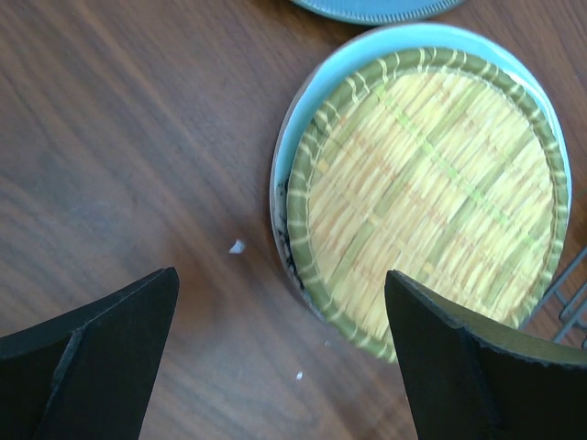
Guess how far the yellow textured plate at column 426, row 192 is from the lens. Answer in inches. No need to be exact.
around 8 inches
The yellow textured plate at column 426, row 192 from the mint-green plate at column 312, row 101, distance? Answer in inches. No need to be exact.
around 3 inches
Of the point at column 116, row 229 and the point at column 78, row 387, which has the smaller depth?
the point at column 78, row 387
